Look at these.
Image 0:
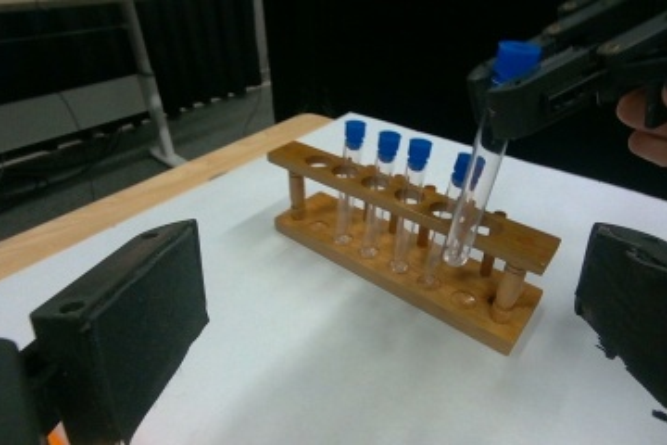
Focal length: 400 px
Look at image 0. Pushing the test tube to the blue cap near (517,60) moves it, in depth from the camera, closer
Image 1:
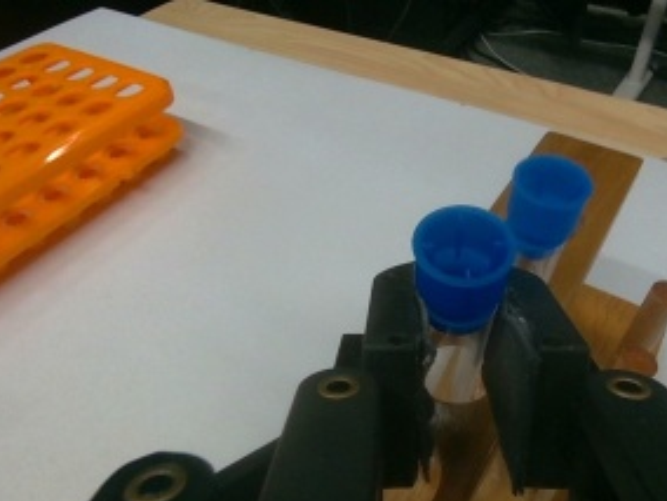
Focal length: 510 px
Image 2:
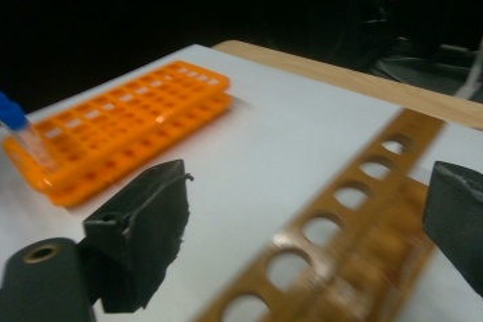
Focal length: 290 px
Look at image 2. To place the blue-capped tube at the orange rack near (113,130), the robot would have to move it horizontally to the right in the image.
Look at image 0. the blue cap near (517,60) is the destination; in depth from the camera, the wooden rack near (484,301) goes closer
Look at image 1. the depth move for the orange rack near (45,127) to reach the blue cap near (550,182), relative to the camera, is closer
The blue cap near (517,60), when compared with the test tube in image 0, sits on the right.
